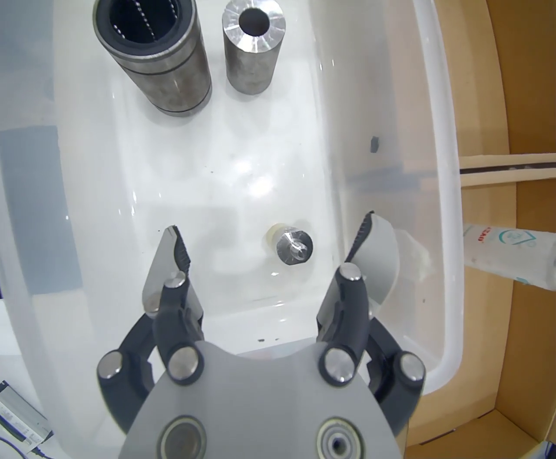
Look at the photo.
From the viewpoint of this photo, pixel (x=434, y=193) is 9 centimetres away.
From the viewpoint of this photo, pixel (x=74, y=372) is 17 centimetres away.
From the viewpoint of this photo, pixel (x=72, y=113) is 15 centimetres away.
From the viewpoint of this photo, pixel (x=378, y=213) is 14 centimetres away.
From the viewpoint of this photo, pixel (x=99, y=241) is 16 centimetres away.
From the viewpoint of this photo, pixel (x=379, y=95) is 12 centimetres away.
